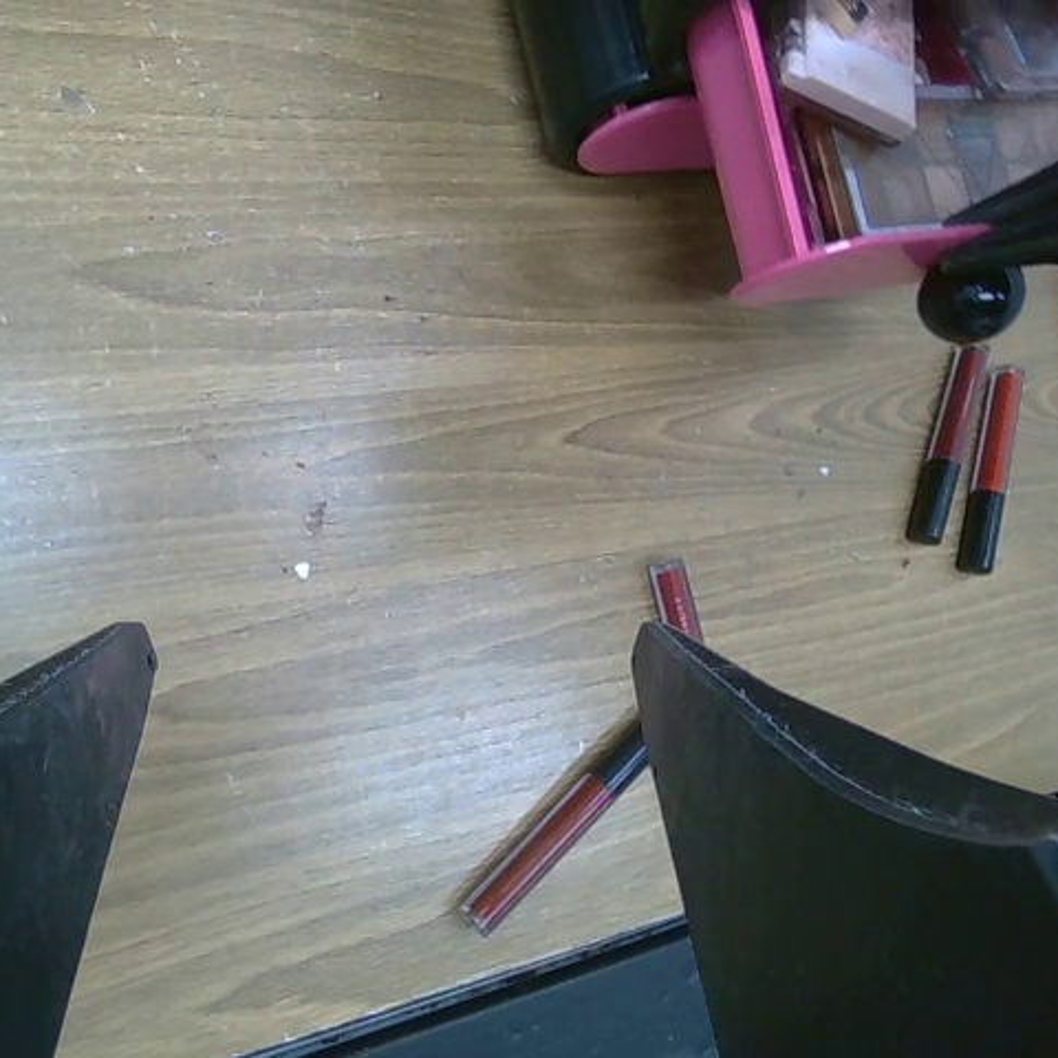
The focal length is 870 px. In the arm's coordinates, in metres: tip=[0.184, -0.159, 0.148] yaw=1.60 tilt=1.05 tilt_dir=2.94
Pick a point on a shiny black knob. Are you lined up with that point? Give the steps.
Shiny black knob: pixel (966, 307)
Spot straight below the gripper: (246, 650)
Offset right in the picture ≈ 0.207 m
Offset up in the picture ≈ 0.109 m
Picture right, in the arm's axes = (cos(yaw), sin(yaw)) = (cos(1.60), sin(1.60)) = (-0.029, 1.000)
Picture up, in the arm's axes = (-sin(yaw), cos(yaw)) = (-1.000, -0.029)
Move = offset right × picture right + offset up × picture up = 0.207 × (-0.029, 1.000) + 0.109 × (-1.000, -0.029) = (-0.115, 0.204) m
Target = tip + move = (0.184, -0.159) + (-0.115, 0.204) = (0.069, 0.045) m
Length of the move = √((-0.115)² + 0.204²) = 0.234 m
Lined up (within 0.02 m)? 0.234 ≥ 0.02, so no
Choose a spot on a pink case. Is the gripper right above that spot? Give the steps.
Pink case: pixel (732, 131)
Spot straight below the gripper: (246, 650)
Offset right in the picture ≈ 0.123 m
Offset up in the picture ≈ 0.153 m
Picture right, in the arm's axes = (cos(yaw), sin(yaw)) = (cos(1.60), sin(1.60)) = (-0.029, 1.000)
Picture up, in the arm's axes = (-sin(yaw), cos(yaw)) = (-1.000, -0.029)
Move = offset right × picture right + offset up × picture up = 0.123 × (-0.029, 1.000) + 0.153 × (-1.000, -0.029) = (-0.157, 0.119) m
Target = tip + move = (0.184, -0.159) + (-0.157, 0.119) = (0.027, -0.040) m
Length of the move = √((-0.157)² + 0.119²) = 0.197 m
Lined up (within 0.02 m)? 0.197 ≥ 0.02, so no
